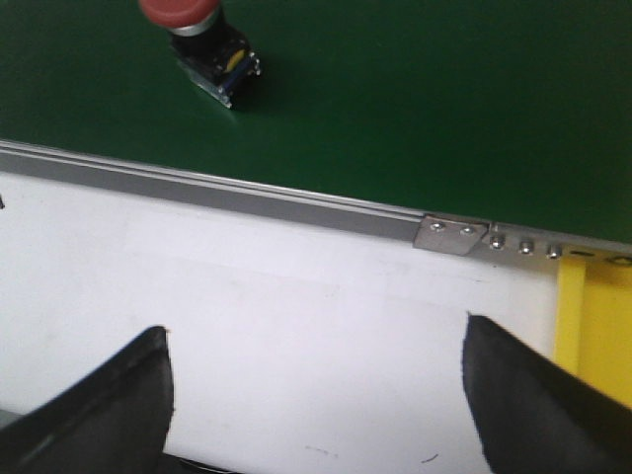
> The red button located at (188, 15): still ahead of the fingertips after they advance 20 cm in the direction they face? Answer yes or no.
no
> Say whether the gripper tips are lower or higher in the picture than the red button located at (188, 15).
The gripper tips are lower in the picture.
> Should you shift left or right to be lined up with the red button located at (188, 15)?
I'm going with left.
